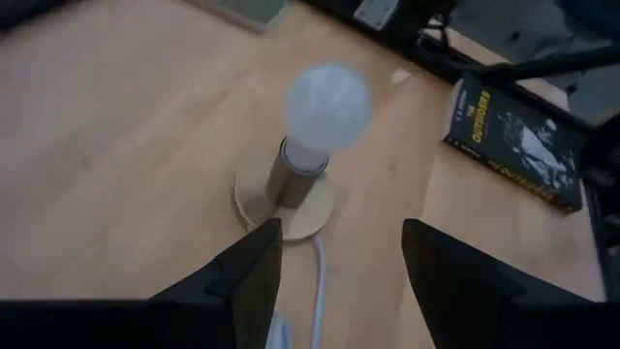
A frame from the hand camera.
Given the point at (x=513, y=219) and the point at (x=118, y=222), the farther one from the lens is the point at (x=513, y=219).
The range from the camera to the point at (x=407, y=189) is 0.36 m.
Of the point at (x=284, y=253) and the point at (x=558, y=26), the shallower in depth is the point at (x=284, y=253).
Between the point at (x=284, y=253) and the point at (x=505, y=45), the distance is 2.87 m.
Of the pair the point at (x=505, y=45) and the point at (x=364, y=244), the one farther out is the point at (x=505, y=45).
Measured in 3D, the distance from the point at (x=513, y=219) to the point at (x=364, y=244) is 0.22 m.
